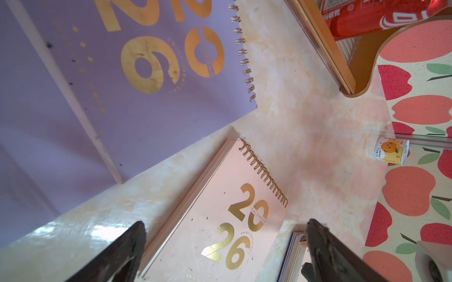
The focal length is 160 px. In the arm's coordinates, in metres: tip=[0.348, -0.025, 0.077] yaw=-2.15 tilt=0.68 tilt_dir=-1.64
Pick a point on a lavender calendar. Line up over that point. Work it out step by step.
Lavender calendar: at (146, 85)
Going straight down, the gripper lands at: (183, 186)
Offset right in the image: about -0.028 m
Offset up in the image: about 0.082 m
Image right, in the arm's axes = (cos(yaw), sin(yaw)) = (cos(-2.15), sin(-2.15)) = (-0.547, -0.837)
Image up, in the arm's axes = (-sin(yaw), cos(yaw)) = (0.837, -0.547)
Move = offset right * image right + offset up * image up = -0.028 * (-0.547, -0.837) + 0.082 * (0.837, -0.547) = (0.084, -0.021) m
Target = tip + move = (0.348, -0.025) + (0.084, -0.021) = (0.432, -0.046) m
Distance to move = sqrt(0.084^2 + (-0.021)^2) = 0.087 m
Lined up before the move (within 0.02 m)? 0.087 >= 0.02, so no
